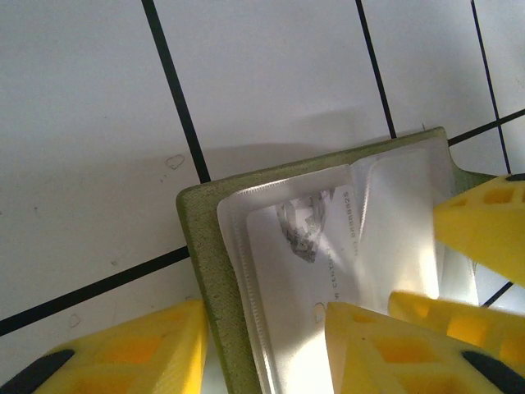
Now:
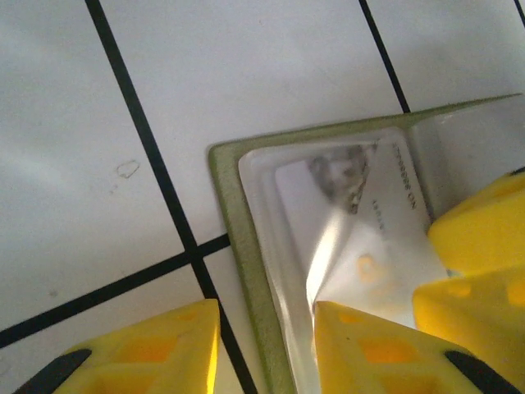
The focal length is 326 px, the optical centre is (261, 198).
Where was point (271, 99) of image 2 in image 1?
[289, 110]
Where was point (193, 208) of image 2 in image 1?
hidden
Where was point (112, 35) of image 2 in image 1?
[166, 43]
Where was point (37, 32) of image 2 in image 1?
[104, 35]
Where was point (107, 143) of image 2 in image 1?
[158, 138]
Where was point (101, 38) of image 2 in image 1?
[156, 45]
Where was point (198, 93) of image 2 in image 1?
[233, 100]
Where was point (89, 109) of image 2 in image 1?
[145, 107]
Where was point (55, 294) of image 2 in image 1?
[115, 263]
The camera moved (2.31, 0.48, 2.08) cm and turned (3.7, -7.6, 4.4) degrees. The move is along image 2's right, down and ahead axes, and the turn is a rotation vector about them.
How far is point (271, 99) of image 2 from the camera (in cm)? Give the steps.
In image 1: (289, 110)
Lens distortion: small
Corrected for the turn = (289, 110) rotated by (-3.7, 7.6, -4.4) degrees = (326, 127)
Disparity in x = 326 − 271 = 55 px
Pixels from centre = 326 − 261 = 65 px
Depth = (focal length × move right − pixels from centre × move ahead) / disparity = (326 × 2.31 − 65 × 2.08) / 55 = (753.06 − 135.2) / 55 = 617.86 / 55 = 11.2 cm
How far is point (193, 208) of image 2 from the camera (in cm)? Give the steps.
In image 1: hidden, so can't triangulate
Estimated depth ≈ 9.7 cm
